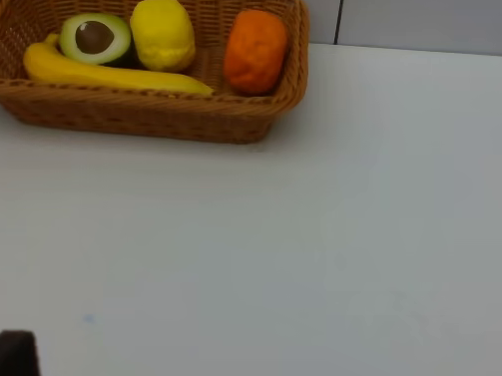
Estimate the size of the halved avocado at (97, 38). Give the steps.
True span ~ 6.8 cm
Opposite edges: (60, 36), (131, 41)
Span in the image = sqrt((131 - 60)**2 + (41 - 36)**2) = 71 px
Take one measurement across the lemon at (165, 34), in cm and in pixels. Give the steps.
True span ~ 5.4 cm
Opposite edges: (134, 42), (191, 28)
Span in the image = sqrt((191 - 134)**2 + (42 - 28)**2) = 59 px
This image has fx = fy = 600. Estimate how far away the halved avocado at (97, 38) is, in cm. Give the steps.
Distance from the camera = focal length * true span / span in the image = 600 * 6.8 / 71 = 57.5 cm
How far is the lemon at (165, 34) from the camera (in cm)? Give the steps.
Distance from the camera = focal length * true span / span in the image = 600 * 5.4 / 59 = 54.9 cm
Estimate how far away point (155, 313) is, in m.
0.431
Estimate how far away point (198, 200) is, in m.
0.509
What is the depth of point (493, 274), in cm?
46.8
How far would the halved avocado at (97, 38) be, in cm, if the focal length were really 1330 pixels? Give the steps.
Distance from the camera = focal length * true span / span in the image = 1330 * 6.8 / 71 = 127.4 cm
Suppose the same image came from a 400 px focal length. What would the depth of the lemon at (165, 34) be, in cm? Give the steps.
Distance from the camera = focal length * true span / span in the image = 400 * 5.4 / 59 = 36.6 cm
